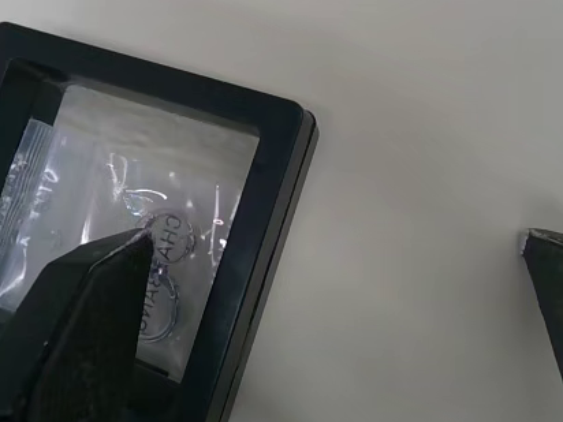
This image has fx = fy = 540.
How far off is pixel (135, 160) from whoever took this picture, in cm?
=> Estimated at 11.4 centimetres.
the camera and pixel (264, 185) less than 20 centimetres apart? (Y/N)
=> Y.
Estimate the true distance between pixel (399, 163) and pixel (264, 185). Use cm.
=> The distance is about 2.9 centimetres.
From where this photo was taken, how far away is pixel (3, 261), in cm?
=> Close to 11.7 centimetres.
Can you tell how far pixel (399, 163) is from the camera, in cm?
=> 10.7 centimetres, roughly.
